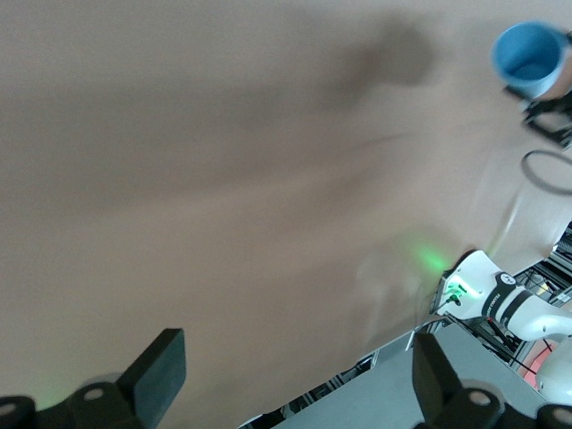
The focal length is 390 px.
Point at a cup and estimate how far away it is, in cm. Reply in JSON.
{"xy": [529, 55], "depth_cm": 45.0}
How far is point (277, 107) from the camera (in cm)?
47.9
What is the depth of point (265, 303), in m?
0.653
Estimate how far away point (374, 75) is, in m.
0.547
